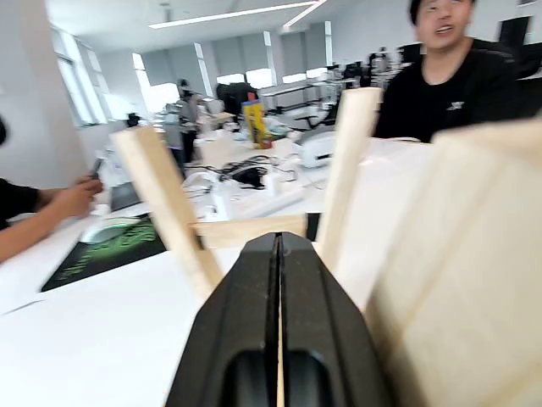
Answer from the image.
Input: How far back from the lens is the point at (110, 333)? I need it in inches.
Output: 13
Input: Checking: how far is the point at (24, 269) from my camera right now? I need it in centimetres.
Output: 56
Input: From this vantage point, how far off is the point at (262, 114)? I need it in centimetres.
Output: 115
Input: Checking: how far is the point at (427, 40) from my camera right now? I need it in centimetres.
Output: 79
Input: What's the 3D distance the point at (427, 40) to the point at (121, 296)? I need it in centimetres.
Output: 106
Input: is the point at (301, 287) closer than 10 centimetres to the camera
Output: yes
